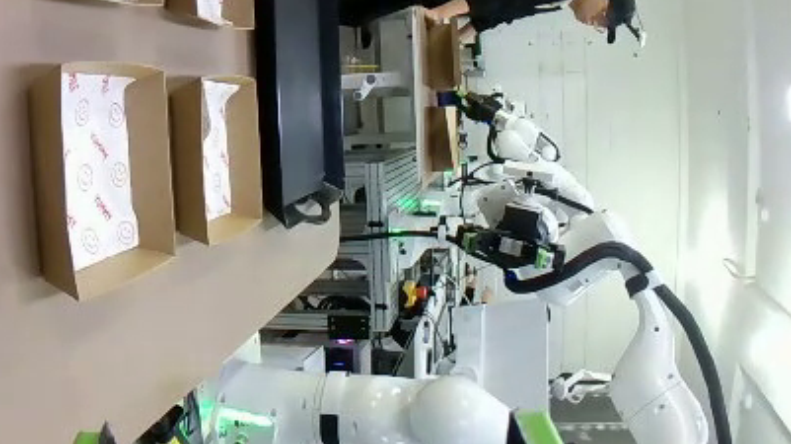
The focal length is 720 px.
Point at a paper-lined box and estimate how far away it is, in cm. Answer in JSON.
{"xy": [97, 113], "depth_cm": 48.6}
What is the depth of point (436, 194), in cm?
298.2
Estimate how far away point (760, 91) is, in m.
3.396
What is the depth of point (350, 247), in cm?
254.4
